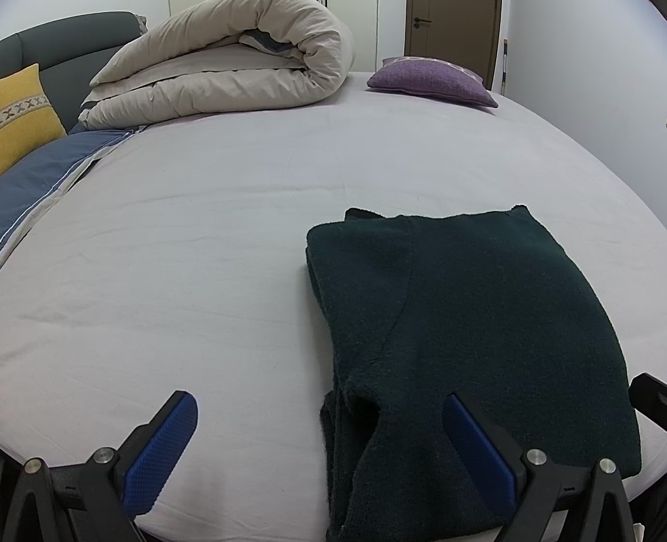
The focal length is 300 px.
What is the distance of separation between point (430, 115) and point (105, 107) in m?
0.979

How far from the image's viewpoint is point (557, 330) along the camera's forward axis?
0.605 ft

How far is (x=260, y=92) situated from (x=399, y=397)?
29.76 inches

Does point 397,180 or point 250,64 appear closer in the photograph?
point 397,180

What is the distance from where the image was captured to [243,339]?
212 mm

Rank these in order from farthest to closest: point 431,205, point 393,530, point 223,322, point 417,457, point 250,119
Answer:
point 250,119 > point 431,205 > point 223,322 > point 417,457 > point 393,530

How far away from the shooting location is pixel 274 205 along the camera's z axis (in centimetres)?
33.9

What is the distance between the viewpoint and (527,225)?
0.293 metres

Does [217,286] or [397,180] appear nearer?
[217,286]

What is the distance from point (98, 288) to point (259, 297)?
0.191m

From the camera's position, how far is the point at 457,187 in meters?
0.396

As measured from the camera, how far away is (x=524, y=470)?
0.190 ft

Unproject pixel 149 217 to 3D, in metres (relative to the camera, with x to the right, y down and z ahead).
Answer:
(-0.241, -0.077, 0.341)

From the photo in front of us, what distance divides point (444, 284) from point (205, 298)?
0.195 metres

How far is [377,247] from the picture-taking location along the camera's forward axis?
0.252m

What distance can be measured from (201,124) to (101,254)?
49.6 centimetres

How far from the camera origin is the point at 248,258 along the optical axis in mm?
275

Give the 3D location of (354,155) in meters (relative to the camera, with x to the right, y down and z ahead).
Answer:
(0.034, -0.183, 0.450)

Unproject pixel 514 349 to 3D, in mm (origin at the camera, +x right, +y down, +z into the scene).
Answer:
(131, 53, 182)

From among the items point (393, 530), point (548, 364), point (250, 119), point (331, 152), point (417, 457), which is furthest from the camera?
point (250, 119)

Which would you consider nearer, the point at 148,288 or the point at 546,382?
the point at 546,382

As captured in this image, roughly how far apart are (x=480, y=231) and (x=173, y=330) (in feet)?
0.978

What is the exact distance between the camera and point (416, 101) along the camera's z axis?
2.551 ft
